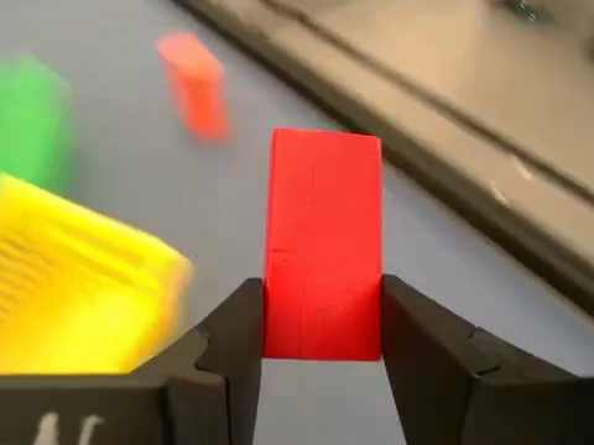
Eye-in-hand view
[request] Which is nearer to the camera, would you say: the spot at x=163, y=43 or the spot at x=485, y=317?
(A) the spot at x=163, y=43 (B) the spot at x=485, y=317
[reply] B
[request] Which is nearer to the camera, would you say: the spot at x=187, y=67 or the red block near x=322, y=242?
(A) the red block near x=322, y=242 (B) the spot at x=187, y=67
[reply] A
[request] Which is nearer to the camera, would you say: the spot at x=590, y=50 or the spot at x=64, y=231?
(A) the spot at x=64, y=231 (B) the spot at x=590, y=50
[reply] A
